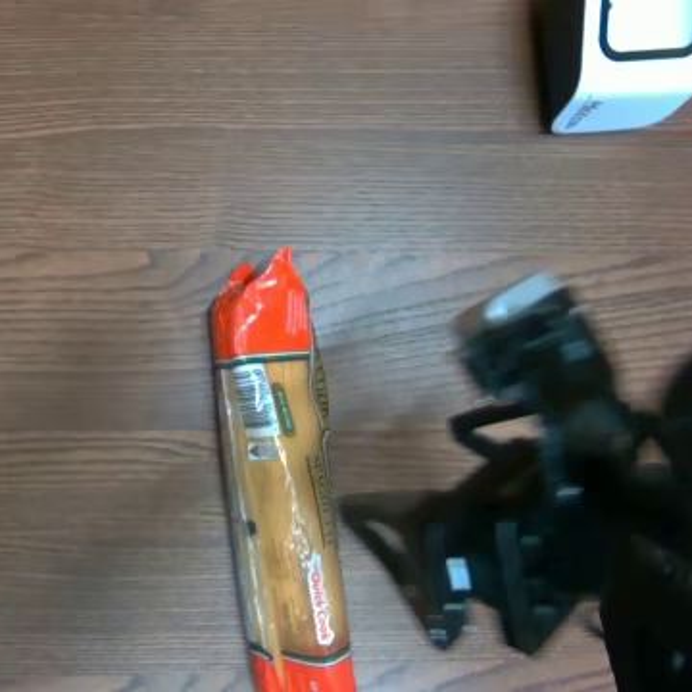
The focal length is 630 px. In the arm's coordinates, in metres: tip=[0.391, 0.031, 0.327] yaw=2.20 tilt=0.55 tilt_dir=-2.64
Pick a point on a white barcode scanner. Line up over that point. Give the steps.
White barcode scanner: pixel (627, 47)
Spot straight below the gripper: (226, 444)
Offset right in the image ≈ 0.250 m
Offset up in the image ≈ 0.255 m
Image right, in the arm's axes = (cos(yaw), sin(yaw)) = (cos(2.20), sin(2.20)) = (-0.589, 0.808)
Image up, in the arm's axes = (-sin(yaw), cos(yaw)) = (-0.808, -0.589)
Move = offset right * image right + offset up * image up = 0.250 * (-0.589, 0.808) + 0.255 * (-0.808, -0.589) = (-0.353, 0.052) m
Target = tip + move = (0.391, 0.031) + (-0.353, 0.052) = (0.038, 0.083) m
Length of the move = sqrt((-0.353)^2 + 0.052^2) = 0.357 m
Lined up to begin with (within 0.02 m)? 0.357 >= 0.02, so no
